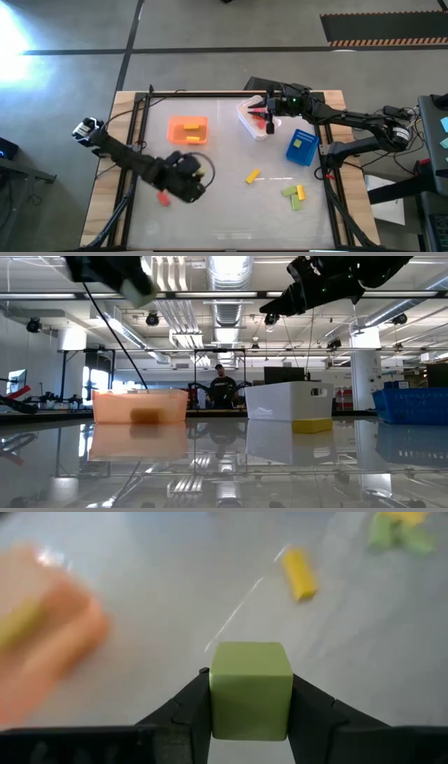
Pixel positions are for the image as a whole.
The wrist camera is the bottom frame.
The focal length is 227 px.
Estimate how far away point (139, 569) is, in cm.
33.0
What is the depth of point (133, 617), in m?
0.307
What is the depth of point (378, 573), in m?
0.351
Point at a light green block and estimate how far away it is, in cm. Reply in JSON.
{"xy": [250, 690], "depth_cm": 8.3}
